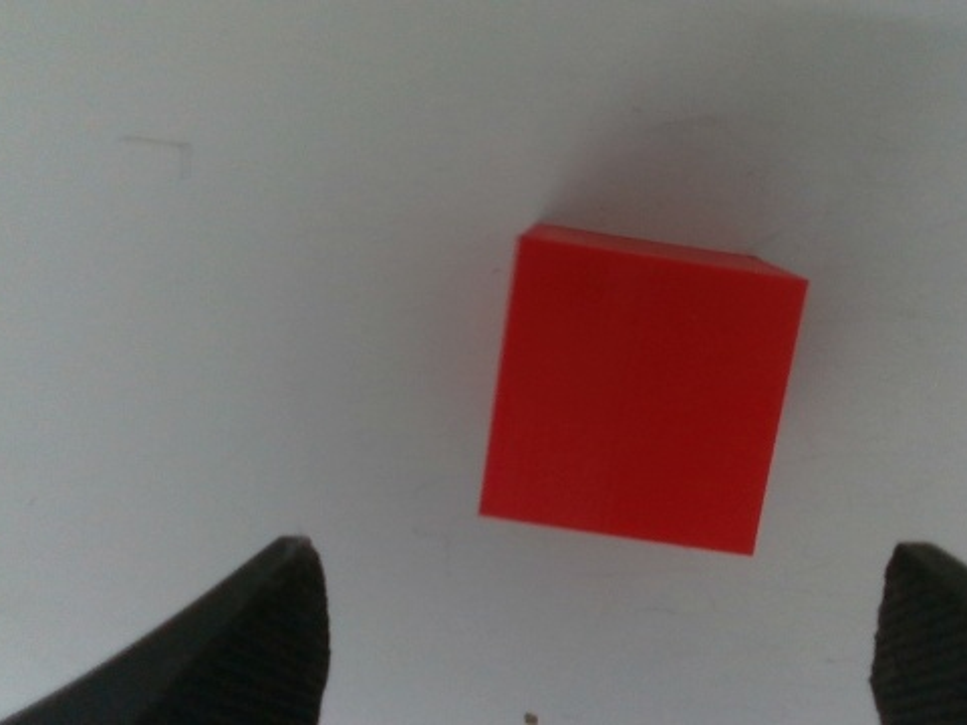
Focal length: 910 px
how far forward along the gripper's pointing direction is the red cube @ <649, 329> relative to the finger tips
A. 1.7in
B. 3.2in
A
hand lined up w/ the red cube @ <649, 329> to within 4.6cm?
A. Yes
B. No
A
